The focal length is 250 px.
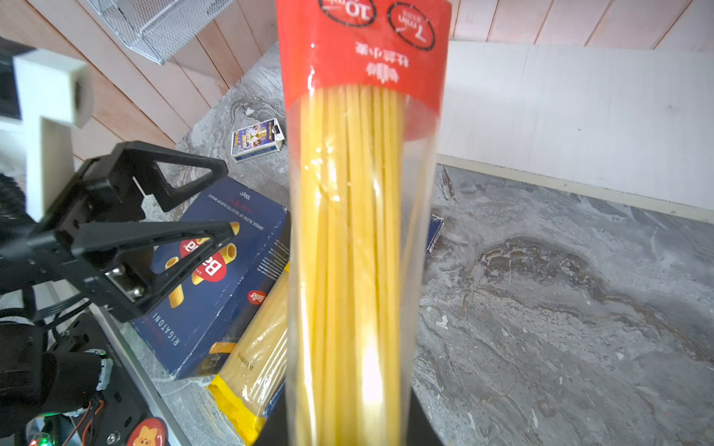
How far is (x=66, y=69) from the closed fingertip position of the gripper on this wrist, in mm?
196

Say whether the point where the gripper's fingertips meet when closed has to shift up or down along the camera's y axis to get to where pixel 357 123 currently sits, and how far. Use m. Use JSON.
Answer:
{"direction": "up", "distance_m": 0.072}

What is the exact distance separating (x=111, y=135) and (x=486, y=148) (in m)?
0.66

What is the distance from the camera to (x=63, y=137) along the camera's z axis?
15.1 cm

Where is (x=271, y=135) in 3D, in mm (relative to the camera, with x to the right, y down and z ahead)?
(-120, -137, 441)

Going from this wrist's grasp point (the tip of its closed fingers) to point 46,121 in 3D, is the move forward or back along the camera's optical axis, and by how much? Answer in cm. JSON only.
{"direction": "forward", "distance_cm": 4.1}

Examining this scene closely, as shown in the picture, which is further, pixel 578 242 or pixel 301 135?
pixel 578 242

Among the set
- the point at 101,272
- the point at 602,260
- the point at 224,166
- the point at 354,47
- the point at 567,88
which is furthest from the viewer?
the point at 567,88

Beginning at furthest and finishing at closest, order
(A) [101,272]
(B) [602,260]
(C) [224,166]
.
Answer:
(B) [602,260] → (C) [224,166] → (A) [101,272]

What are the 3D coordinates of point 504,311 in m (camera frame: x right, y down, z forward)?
(0.178, 0.094, 0.268)

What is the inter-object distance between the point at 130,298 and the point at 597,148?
1.394 ft

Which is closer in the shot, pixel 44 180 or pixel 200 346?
pixel 44 180

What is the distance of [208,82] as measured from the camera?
594 millimetres

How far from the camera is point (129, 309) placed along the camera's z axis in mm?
162

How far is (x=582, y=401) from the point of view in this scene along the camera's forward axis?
0.743 feet

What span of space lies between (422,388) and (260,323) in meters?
0.19

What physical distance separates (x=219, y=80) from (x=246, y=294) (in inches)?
21.68

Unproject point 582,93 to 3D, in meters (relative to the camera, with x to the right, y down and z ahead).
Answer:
(0.279, -0.134, 0.285)

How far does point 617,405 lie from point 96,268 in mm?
412

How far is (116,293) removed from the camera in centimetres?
15.4

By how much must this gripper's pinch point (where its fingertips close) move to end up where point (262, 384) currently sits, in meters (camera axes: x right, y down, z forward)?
(-0.079, 0.111, 0.165)

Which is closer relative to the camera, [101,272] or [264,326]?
[101,272]

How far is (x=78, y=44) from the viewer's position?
414 millimetres

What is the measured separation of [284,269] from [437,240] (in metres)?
0.20

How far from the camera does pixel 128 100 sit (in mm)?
495

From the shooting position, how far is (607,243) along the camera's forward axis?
0.27 m

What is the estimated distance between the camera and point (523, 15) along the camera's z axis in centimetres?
41.7
